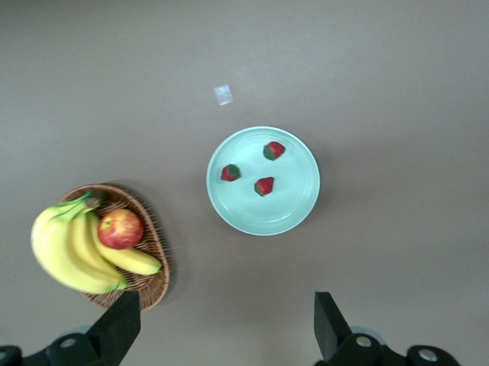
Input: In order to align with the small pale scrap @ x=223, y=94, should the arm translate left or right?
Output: left
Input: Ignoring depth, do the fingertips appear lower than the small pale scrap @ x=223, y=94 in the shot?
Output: yes
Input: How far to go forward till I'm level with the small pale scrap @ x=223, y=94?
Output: 36.9 cm
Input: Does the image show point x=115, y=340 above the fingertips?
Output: no
